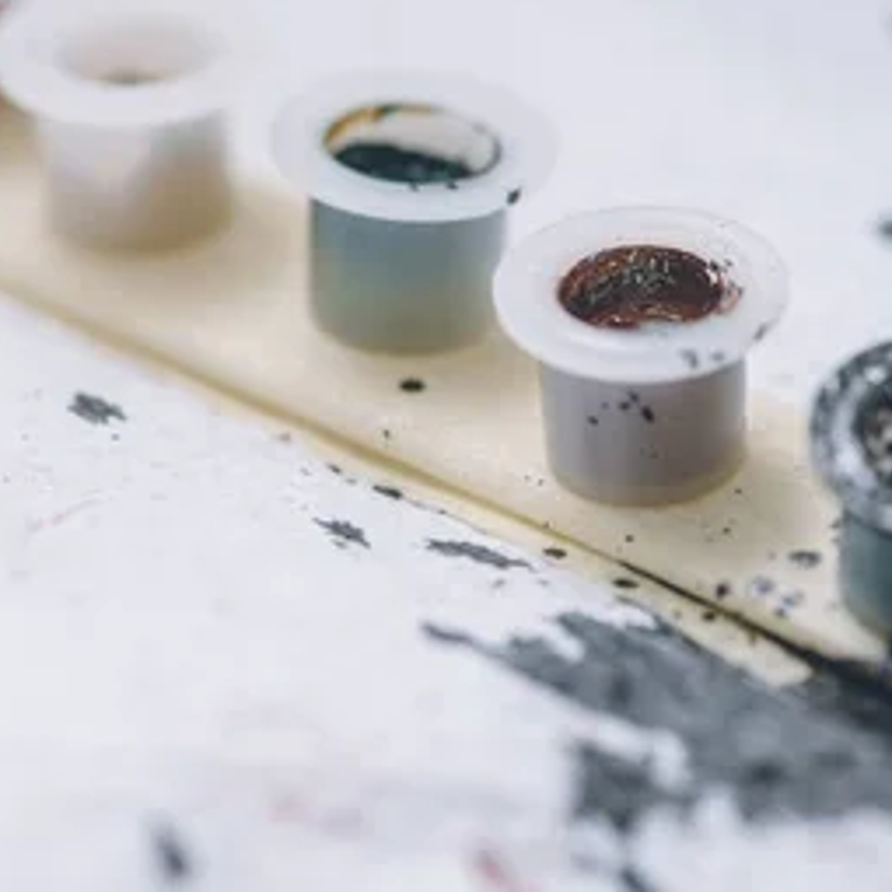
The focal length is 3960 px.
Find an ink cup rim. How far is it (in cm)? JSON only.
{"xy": [648, 341], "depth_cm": 19.0}
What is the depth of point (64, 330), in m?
0.211
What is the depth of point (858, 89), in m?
0.227
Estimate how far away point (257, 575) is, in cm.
18.8
